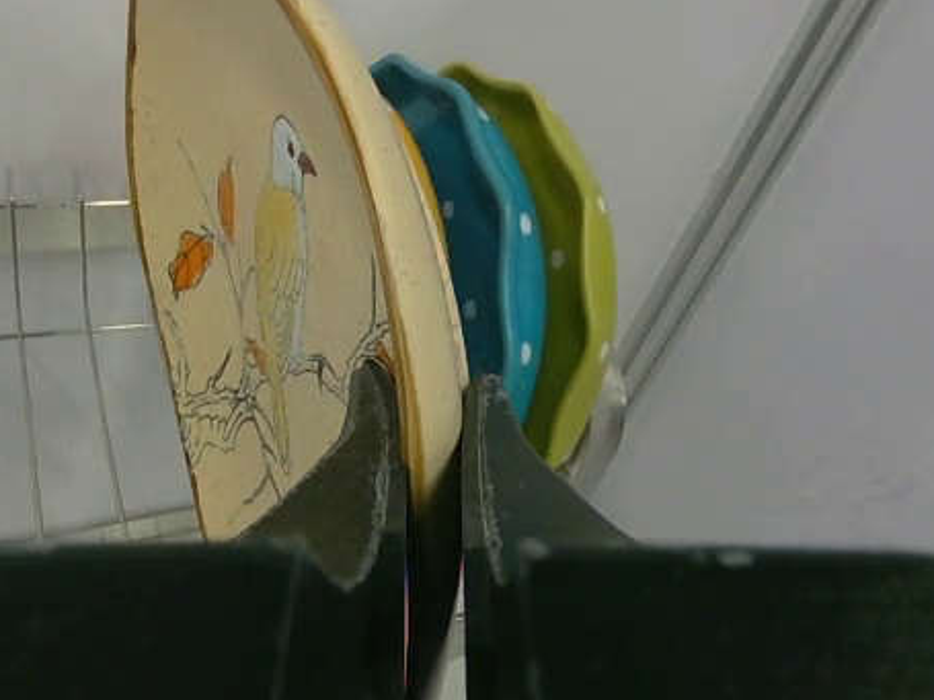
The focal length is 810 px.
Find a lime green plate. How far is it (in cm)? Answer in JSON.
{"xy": [565, 191], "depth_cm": 27.8}
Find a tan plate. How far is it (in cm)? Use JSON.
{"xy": [286, 235], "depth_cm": 18.4}
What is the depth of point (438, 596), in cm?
10.5
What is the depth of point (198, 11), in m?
0.188
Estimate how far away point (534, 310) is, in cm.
26.5
